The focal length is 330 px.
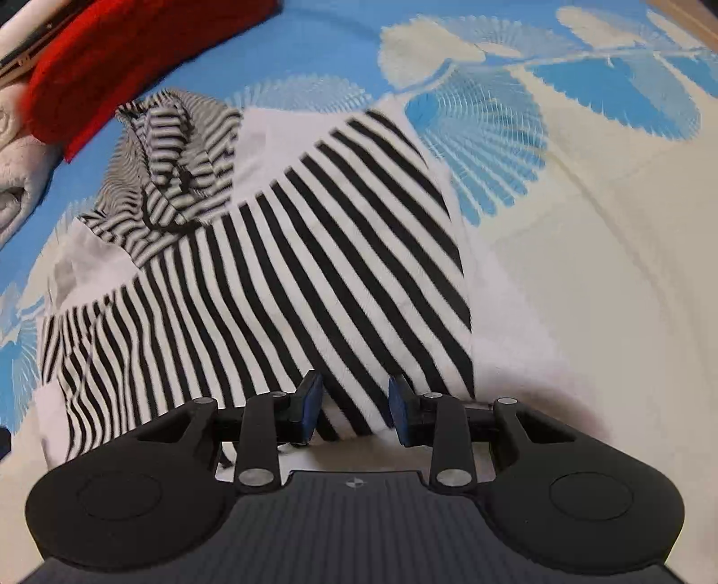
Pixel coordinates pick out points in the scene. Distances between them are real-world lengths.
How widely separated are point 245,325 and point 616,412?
9.10 inches

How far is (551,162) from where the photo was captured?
201 mm

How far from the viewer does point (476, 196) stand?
0.678 ft

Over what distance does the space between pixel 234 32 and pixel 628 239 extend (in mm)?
703

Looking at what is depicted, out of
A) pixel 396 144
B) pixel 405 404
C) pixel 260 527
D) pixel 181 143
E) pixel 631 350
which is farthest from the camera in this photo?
pixel 181 143

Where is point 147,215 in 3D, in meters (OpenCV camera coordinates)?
(-0.200, -0.081, 0.274)

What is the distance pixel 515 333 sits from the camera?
16.9 cm

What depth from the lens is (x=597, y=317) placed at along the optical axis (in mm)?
158

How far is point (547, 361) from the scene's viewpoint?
0.16 meters

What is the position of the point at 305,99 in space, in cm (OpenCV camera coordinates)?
(-5.1, -20.8, 30.3)

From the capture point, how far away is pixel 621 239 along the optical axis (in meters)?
0.17

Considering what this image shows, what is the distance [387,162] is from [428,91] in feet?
0.38

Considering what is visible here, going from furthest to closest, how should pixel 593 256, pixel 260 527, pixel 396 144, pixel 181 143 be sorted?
1. pixel 181 143
2. pixel 396 144
3. pixel 593 256
4. pixel 260 527

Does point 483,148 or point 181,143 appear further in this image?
point 181,143

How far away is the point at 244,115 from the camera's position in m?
0.28

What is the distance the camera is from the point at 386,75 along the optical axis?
0.29 meters

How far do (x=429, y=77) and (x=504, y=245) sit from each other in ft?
0.66

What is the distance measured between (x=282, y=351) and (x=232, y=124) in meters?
0.23

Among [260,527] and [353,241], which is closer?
[260,527]

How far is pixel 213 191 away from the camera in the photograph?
26.6 cm

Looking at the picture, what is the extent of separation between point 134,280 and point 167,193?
90mm

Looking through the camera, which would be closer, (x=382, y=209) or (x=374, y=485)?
(x=374, y=485)

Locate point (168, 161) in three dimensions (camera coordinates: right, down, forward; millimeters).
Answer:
(-195, -144, 292)
